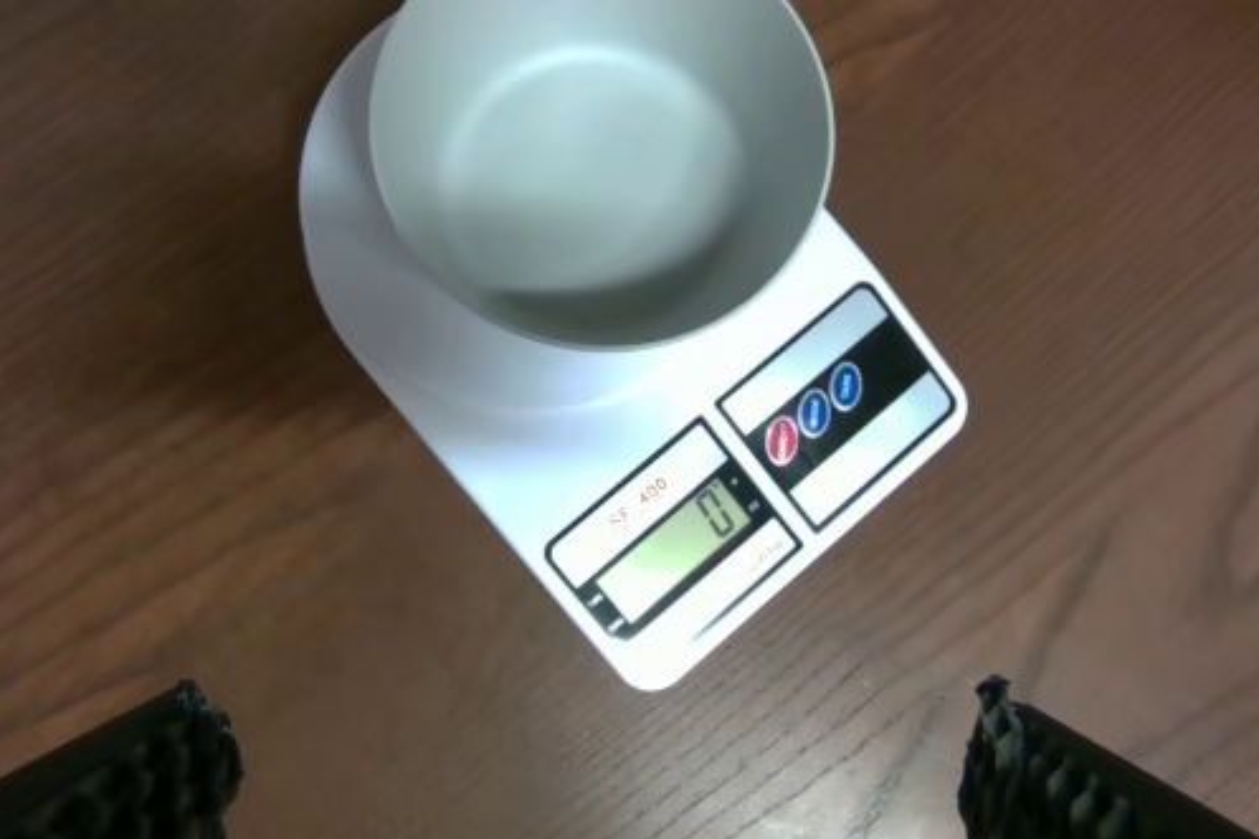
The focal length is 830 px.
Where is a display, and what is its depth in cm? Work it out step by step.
Pixel: (710, 518)
Opposite edges: (614, 603), (733, 499)
Apparent span = sqrt((733 - 614)^2 + (603 - 499)^2) = 158 px
Real span ≈ 5.1 cm
Depth = focal length * real span / apparent span = 830 * 5.1 / 158 = 26.8 cm
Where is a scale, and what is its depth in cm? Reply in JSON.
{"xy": [670, 467], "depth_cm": 26.6}
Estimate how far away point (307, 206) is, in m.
0.248
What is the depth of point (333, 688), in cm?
27.0
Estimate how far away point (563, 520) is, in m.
0.261
